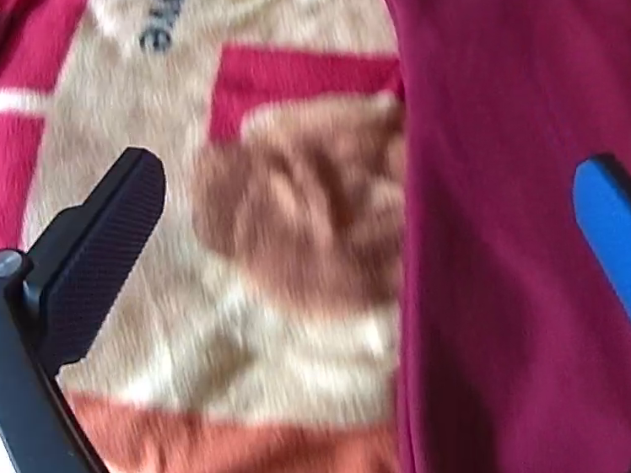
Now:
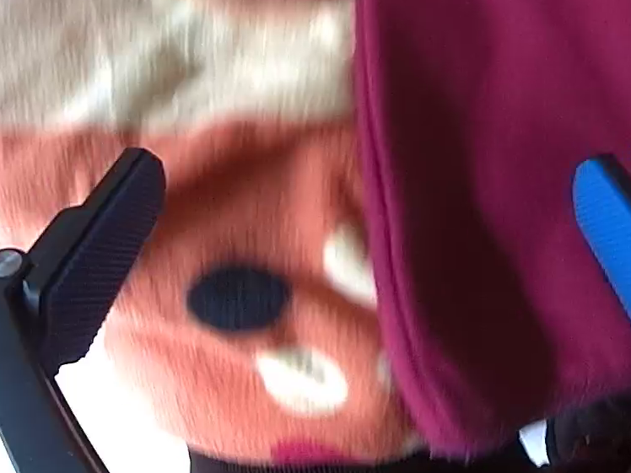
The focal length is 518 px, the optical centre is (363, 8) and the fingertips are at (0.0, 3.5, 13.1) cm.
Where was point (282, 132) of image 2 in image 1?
[330, 435]
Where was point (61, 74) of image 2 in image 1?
[121, 349]
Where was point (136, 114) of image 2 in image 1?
[196, 399]
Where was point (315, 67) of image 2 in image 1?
[361, 375]
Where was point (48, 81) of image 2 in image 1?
[110, 354]
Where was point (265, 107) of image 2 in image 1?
[315, 413]
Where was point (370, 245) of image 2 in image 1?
out of view
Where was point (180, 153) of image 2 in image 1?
[240, 445]
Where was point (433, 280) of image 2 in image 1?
out of view
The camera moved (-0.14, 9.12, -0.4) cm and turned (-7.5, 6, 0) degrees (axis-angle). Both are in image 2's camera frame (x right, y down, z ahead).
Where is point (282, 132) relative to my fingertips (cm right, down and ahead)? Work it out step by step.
Same point in image 1: (330, 435)
Lens distortion: too large to triangulate
Depth by eye ≈ 15.5 cm
Right of the camera = (x - centre x) · depth / focal length = (282 - 363) · 15.5 / 518 = -2.4 cm
Down from the camera = (y - centre y) · depth / focal length = (132 - 8) · 15.5 / 518 = 3.7 cm
Offset = (right, down, depth) - fingertips = (-2.4, 3.7, 15.5) - (0.0, 3.5, 13.1) = (-2.4, 0.2, 2.4) cm
Between the fingers? no
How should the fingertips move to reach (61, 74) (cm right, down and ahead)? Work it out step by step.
Same point in image 1: (121, 349)
Lens distortion: too large to triangulate
Depth by eye ≈ 16.7 cm
Right of the camera ≈ -11.2 cm
Down from the camera ≈ 2.4 cm
Offset = (right, down, depth) - fingertips = (-11.2, 2.4, 16.7) - (0.0, 3.5, 13.1) = (-11.2, -1.1, 3.6) cm
Between the fingers? no
